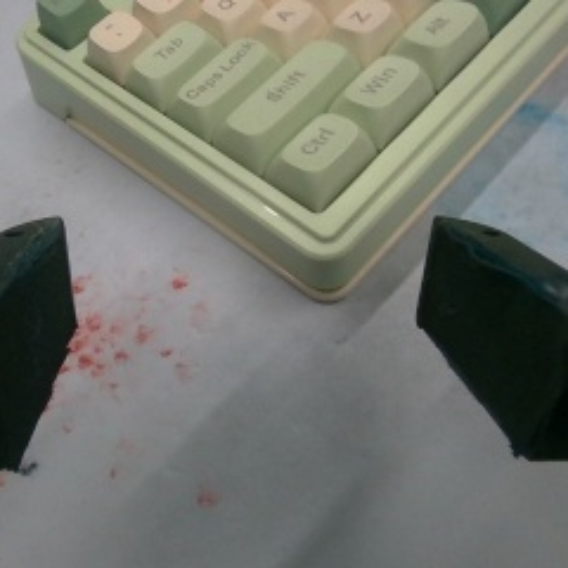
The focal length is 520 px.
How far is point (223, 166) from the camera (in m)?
0.132
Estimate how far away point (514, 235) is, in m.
0.130
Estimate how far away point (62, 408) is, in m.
0.137
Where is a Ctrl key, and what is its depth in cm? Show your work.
Pixel: (330, 152)
Edge pixels: (286, 195), (357, 125)
Size in the image = sqrt((357 - 286)^2 + (195 - 125)^2) = 100 px
True size ≈ 2.3 cm
Distance = focal length * true size / size in the image = 520 * 2.3 / 100 = 12.0 cm
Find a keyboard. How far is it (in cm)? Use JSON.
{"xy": [301, 112], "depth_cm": 12.9}
